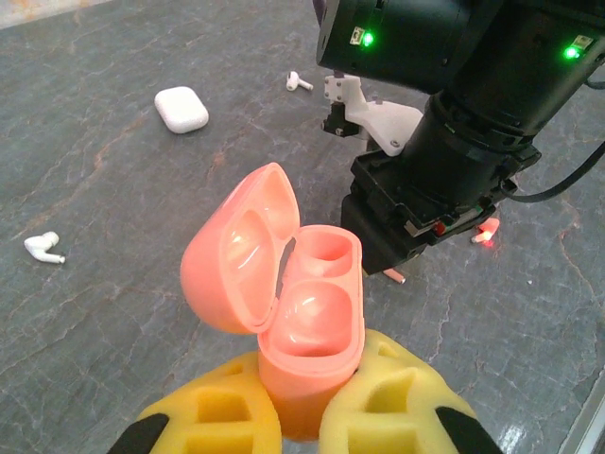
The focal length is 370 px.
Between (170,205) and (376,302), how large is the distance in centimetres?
19.8

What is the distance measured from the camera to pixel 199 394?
68 mm

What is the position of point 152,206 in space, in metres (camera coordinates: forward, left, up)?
(0.331, 0.130, 0.019)

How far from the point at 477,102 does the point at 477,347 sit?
0.634 feet

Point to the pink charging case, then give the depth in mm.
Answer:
(302, 302), 83 mm

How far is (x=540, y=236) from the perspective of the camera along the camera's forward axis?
35.2cm

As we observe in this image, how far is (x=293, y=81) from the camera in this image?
1.432 feet

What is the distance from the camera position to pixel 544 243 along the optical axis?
1.141ft

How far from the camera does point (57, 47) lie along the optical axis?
0.448 meters

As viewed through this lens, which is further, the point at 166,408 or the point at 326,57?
the point at 326,57

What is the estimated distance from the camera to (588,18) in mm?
142

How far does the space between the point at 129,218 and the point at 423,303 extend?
260 mm

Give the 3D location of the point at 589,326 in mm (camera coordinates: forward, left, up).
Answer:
(304, -241, -82)

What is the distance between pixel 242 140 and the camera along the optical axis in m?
0.387

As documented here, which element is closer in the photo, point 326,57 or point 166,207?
point 326,57

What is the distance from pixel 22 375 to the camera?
0.245 m

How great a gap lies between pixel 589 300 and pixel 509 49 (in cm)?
26.4

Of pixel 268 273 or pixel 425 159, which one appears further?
pixel 425 159
